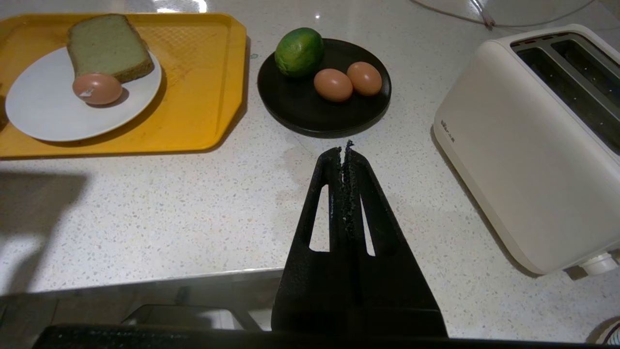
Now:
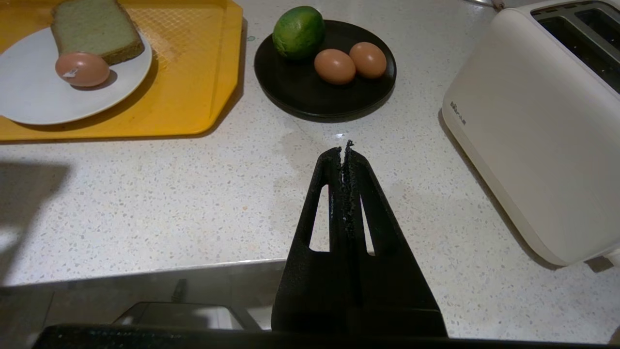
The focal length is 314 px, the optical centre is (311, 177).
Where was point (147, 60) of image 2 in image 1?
[156, 79]
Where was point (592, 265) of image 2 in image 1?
[570, 273]
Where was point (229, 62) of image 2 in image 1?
[234, 81]
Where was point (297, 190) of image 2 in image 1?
[297, 203]
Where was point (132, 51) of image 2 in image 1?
[143, 70]
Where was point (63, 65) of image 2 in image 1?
[79, 85]
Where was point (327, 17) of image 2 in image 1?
[326, 35]
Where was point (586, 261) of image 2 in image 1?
[564, 270]
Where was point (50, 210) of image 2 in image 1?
[69, 222]
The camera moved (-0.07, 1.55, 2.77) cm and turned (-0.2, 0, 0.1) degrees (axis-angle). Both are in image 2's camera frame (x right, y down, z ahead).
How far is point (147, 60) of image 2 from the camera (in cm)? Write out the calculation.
In image 1: (156, 79)
Lens distortion: small
With the camera's turn undone = (156, 79) rotated by (0.2, 0, -0.1) degrees = (156, 78)
Parallax in y = 78 - 60 = 18 px
Pixels from centre = 78 - 177 = -99 px
Depth = (focal length · move down - pixels from centre · move ahead) / parallax = (314 · 1.55 - (-99) · 2.77) / 18 = (486.7 - (-274.23)) / 18 = 760.93 / 18 = 42.3 cm
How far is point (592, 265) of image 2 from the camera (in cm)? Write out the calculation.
In image 1: (570, 273)
Lens distortion: small
With the camera's turn undone = (570, 273) rotated by (0.2, 0, -0.1) degrees = (570, 271)
Parallax in x = 570 - 592 = -22 px
Pixels from centre = 570 - 311 = 259 px
Depth = (focal length · move right - pixels from centre · move ahead) / parallax = (314 · (-0.07) - 259 · 2.77) / (-22) = (-21.98 - 717.43) / (-22) = -739.41 / (-22) = 33.6 cm
